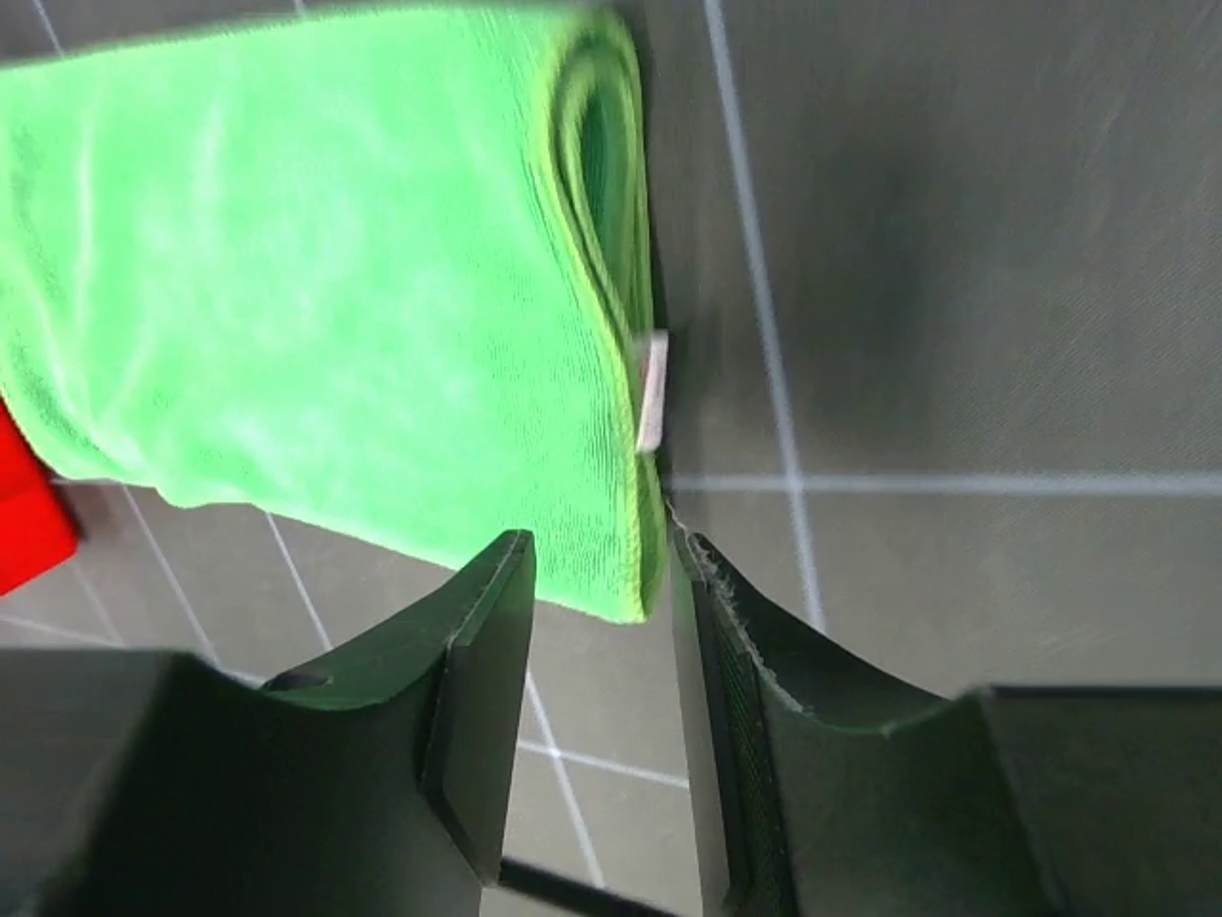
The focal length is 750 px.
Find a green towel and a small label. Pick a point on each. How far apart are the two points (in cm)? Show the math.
Green towel: pixel (325, 262), depth ≈ 19.4 cm
Small label: pixel (652, 348), depth ≈ 16.5 cm
Difference in the image plane ≈ 8.8 cm
Depth difference = 19.4 − 16.5 = 2.9 cm
Total distance = √(difference in the image plane² + depth difference²) = √(8.8² + 2.9²) = 9.3 cm
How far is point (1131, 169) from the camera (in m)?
0.119
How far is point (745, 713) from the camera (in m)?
0.075
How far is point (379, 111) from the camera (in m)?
0.164
